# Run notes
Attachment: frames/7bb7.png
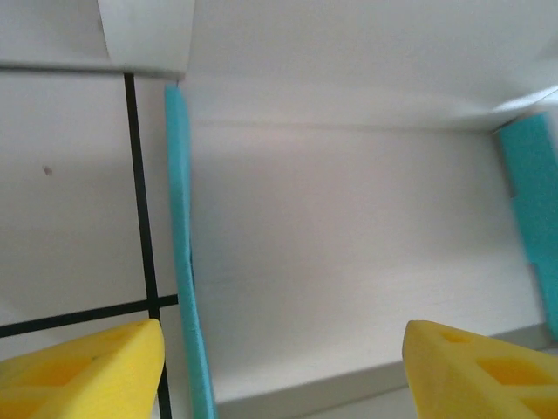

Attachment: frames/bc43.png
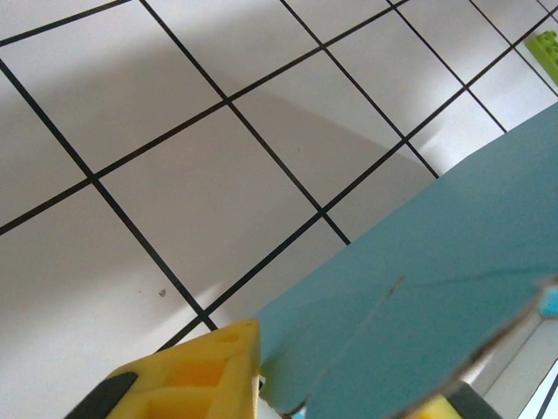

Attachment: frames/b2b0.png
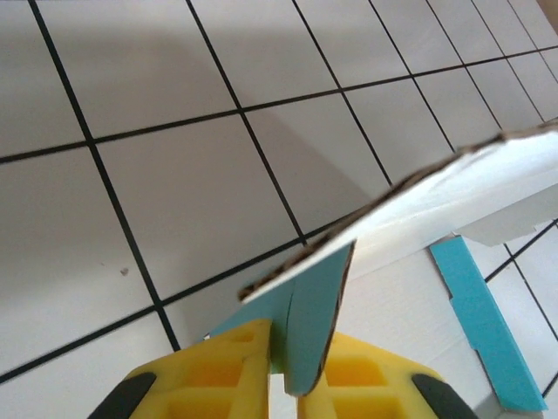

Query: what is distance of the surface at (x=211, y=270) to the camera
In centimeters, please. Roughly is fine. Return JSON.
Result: {"value_cm": 20}
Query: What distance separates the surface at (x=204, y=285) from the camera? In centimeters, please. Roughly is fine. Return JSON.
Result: {"value_cm": 20}
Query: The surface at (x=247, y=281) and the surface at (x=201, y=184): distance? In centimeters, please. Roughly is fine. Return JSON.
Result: {"value_cm": 7}
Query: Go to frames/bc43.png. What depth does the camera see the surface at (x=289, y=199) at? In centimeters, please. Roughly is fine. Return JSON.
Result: {"value_cm": 23}
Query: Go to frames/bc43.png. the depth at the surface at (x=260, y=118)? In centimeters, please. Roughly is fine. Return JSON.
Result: {"value_cm": 24}
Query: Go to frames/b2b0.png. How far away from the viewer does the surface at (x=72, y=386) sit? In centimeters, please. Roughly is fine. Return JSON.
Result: {"value_cm": 16}
